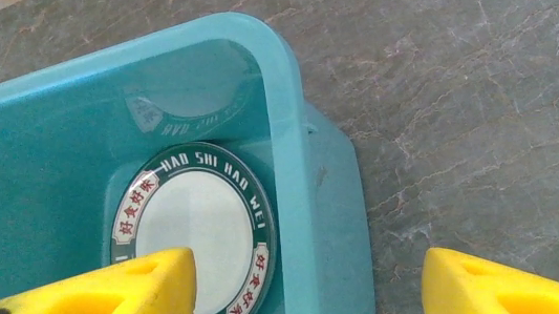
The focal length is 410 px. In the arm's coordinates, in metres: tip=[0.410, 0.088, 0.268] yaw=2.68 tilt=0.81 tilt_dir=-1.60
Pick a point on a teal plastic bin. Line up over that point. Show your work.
Teal plastic bin: pixel (63, 134)
Going straight down, the gripper lands at: (440, 236)
Error right in the image ≈ -0.275 m
Error up in the image ≈ 0.079 m
Image right, in the arm's axes = (cos(yaw), sin(yaw)) = (cos(2.68), sin(2.68)) = (-0.895, 0.445)
Image up, in the arm's axes = (-sin(yaw), cos(yaw)) = (-0.445, -0.895)
Move = error right × image right + error up × image up = -0.275 × (-0.895, 0.445) + 0.079 × (-0.445, -0.895) = (0.211, -0.193) m
Goal = tip + move = (0.410, 0.088) + (0.211, -0.193) = (0.621, -0.105) m
Length of the move = √(0.211² + (-0.193)²) = 0.286 m
Already lined up (within 0.02 m)? 0.286 ≥ 0.02, so no
